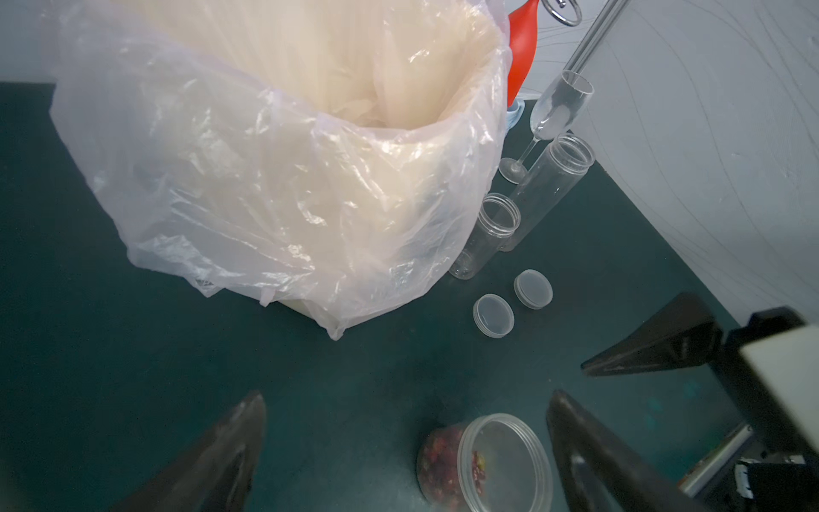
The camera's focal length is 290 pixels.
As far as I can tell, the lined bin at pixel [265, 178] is 11.0 cm from the camera.
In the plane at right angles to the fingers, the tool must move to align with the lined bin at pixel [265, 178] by 5.3 cm to the left and 6.1 cm up.
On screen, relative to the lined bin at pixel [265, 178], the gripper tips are lower.
